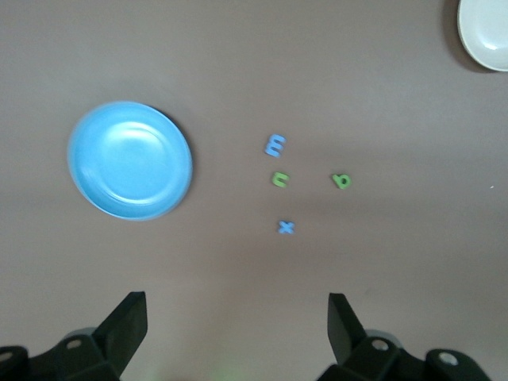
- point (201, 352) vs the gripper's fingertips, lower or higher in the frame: lower
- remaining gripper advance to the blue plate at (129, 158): 376 mm
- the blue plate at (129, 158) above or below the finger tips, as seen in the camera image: above
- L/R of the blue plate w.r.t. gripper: left
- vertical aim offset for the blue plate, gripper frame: up: 91 mm
